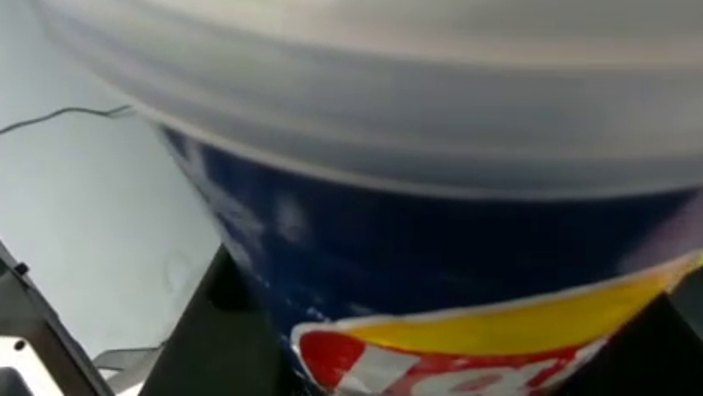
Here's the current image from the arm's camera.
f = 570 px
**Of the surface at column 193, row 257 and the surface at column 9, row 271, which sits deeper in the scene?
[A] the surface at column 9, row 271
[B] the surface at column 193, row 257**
B

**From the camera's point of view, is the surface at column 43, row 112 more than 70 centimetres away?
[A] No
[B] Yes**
B

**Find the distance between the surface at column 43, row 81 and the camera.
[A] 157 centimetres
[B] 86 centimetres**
A

